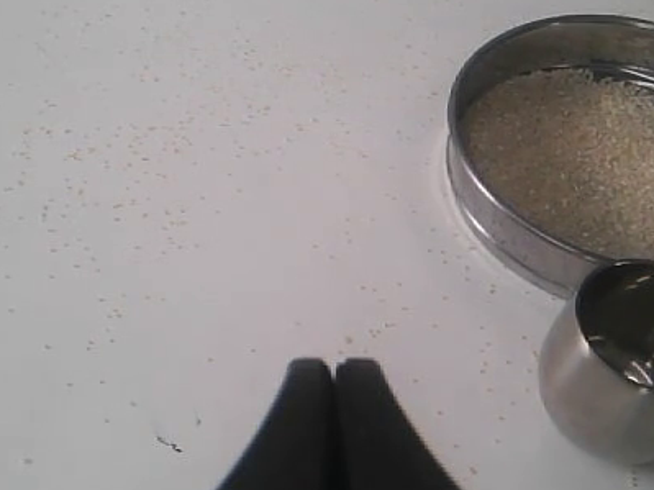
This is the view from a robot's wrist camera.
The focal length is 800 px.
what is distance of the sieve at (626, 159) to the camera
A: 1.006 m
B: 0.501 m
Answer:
B
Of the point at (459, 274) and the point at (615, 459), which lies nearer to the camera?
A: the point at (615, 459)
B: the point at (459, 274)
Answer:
A
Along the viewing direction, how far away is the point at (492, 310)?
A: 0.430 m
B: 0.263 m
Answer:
A
